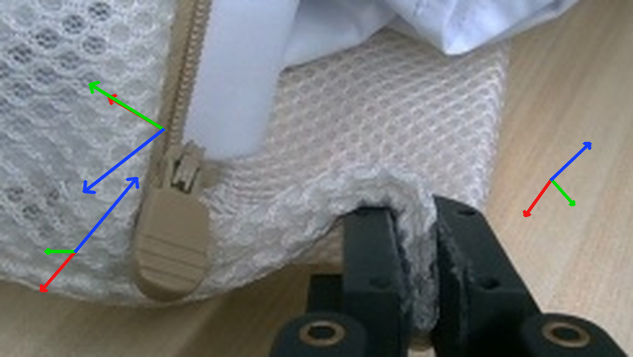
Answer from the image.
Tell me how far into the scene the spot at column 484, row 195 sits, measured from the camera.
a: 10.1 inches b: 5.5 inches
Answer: b: 5.5 inches
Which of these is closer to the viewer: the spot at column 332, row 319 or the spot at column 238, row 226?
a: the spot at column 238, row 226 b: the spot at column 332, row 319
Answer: b: the spot at column 332, row 319
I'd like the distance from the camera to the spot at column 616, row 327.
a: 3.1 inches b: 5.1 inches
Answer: b: 5.1 inches
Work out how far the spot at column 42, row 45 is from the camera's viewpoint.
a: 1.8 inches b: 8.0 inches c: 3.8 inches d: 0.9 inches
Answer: c: 3.8 inches
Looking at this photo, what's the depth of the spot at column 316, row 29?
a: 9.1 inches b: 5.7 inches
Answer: b: 5.7 inches
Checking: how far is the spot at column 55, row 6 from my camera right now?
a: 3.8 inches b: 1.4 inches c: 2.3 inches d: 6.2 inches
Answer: a: 3.8 inches
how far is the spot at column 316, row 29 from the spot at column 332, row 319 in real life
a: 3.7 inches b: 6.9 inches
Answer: a: 3.7 inches
